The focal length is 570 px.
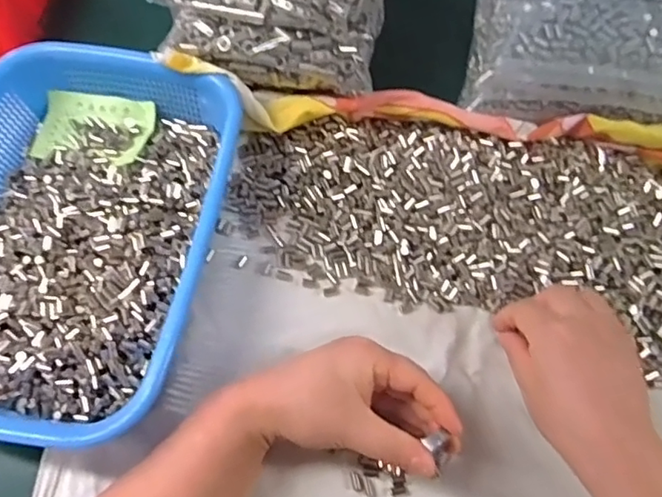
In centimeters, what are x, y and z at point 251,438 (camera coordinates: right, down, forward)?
(-4.8, 11.1, 33.8)

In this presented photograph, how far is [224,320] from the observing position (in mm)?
428

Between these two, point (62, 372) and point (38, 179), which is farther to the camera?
point (38, 179)

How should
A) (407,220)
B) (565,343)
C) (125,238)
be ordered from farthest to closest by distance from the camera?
1. (407,220)
2. (125,238)
3. (565,343)

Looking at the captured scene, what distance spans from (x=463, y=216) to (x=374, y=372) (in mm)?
163

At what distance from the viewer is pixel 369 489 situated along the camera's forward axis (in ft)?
1.260

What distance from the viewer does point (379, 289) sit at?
1.447 feet

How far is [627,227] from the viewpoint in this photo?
0.450 meters

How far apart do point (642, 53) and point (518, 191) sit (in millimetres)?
130

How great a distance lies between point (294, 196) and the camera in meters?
0.462

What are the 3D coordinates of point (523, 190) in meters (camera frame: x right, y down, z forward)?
(0.151, -0.047, 0.455)

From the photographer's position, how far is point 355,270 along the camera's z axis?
1.463 ft

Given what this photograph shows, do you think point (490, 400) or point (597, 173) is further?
point (597, 173)

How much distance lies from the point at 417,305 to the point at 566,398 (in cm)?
12.3

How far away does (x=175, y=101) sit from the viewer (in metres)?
0.466

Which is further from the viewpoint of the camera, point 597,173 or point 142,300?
point 597,173

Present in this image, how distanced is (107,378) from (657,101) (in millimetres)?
458

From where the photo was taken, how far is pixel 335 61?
0.419 m

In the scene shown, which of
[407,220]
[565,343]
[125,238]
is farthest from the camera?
[407,220]

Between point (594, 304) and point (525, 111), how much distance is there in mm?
179

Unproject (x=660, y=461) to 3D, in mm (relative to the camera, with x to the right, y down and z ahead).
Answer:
(182, 117, 332)

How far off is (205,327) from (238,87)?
18.7 centimetres

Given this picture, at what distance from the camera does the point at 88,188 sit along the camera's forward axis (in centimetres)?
42.6
